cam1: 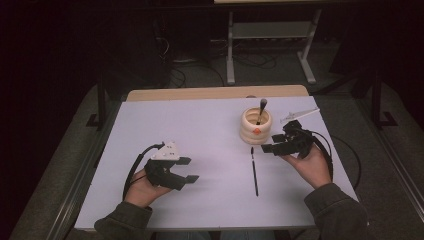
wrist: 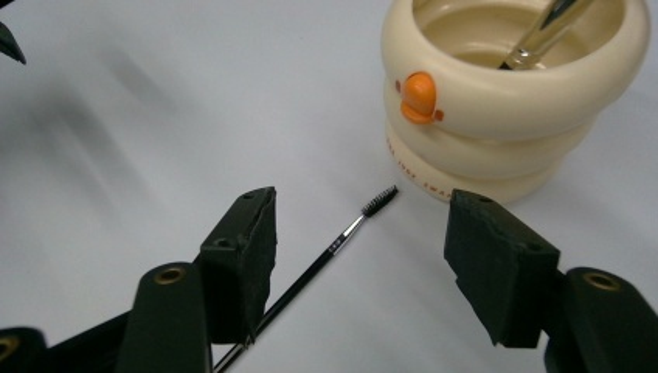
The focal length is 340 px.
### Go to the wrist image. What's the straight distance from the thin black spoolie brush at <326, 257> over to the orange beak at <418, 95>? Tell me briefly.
Looks like 11 cm.

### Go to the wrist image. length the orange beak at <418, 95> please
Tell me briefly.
That's around 2 cm.

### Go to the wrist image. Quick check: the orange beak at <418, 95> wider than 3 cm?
nope

